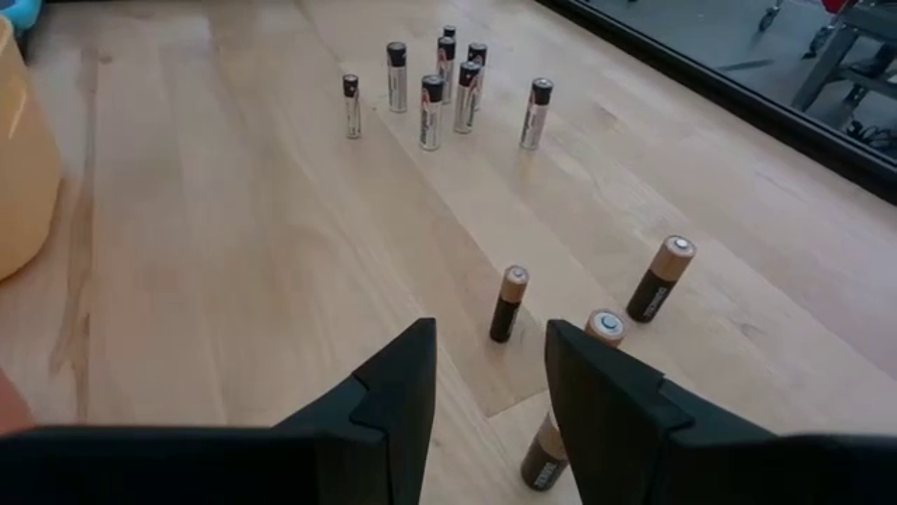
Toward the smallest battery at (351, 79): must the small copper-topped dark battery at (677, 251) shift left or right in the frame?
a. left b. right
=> a
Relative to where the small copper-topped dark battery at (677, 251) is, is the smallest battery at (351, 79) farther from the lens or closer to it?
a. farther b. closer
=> a
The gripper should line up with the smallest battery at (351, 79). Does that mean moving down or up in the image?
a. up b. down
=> a
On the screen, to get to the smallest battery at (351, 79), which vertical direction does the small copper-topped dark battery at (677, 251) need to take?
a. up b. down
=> a
